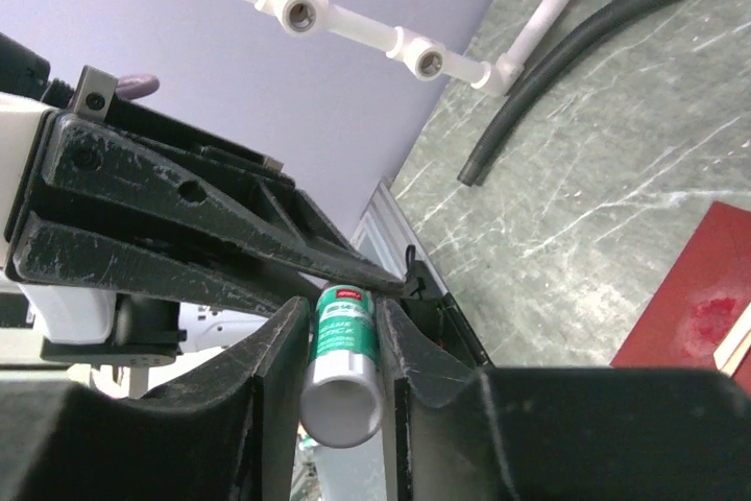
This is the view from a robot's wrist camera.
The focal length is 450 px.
can u tell if the envelope is left or right of gripper Answer: Right
Distance between end-effector fingertips and the green label? Measure in cm. Answer: Approximately 1.7 centimetres
Would the hand remain short of the envelope following a 8 centimetres forward move along its axis? Yes or no? Answer: Yes
